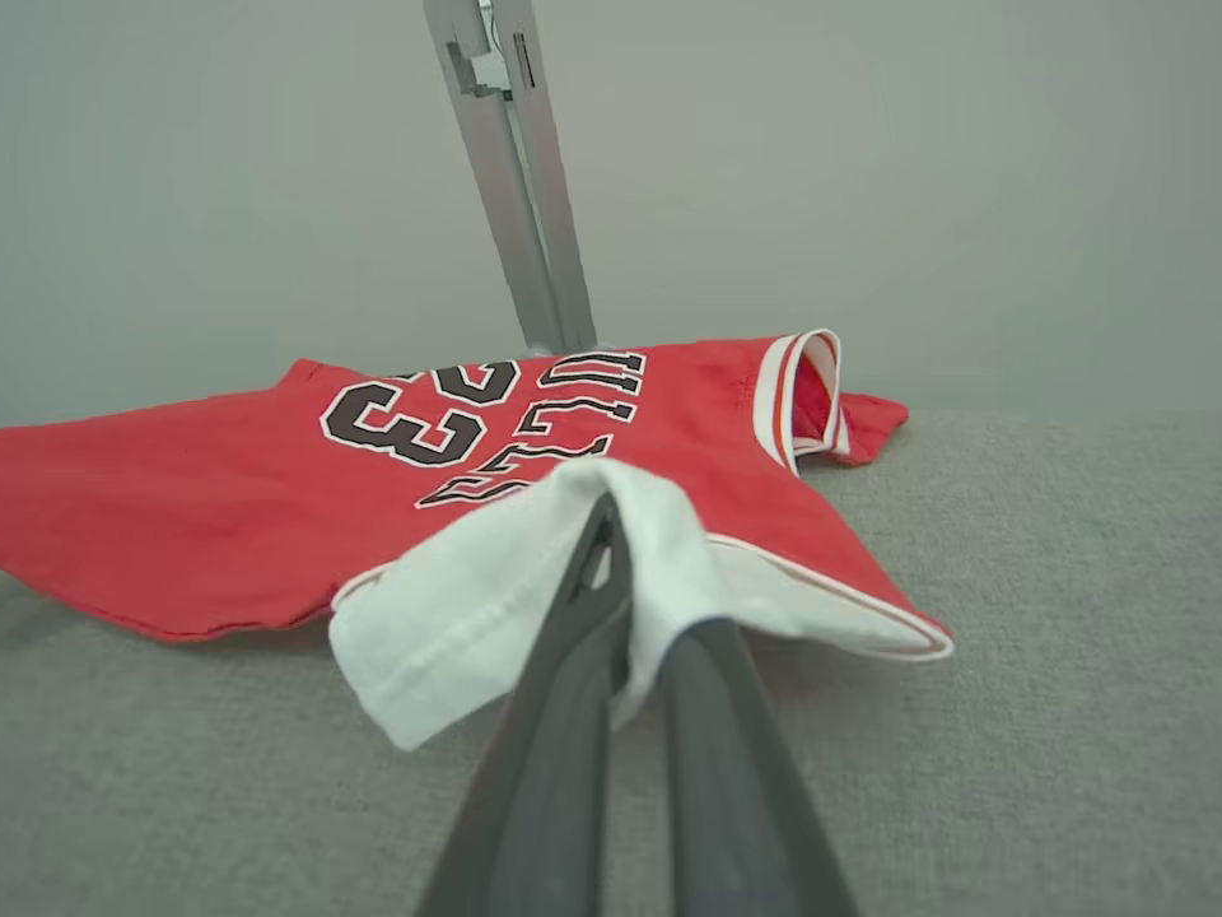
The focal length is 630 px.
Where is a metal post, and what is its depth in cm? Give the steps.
Pixel: (513, 180)
Edge pixels: (475, 181), (562, 164)
Apparent size = √((562 - 475)² + (181 - 164)²) = 89 px
True size ≈ 7.6 cm
Depth = focal length × true size / apparent size = 630 × 7.6 / 89 = 53.8 cm
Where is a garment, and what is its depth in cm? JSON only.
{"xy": [183, 535], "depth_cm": 25.0}
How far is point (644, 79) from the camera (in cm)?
44.6
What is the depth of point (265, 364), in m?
0.723
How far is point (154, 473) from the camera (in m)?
0.263
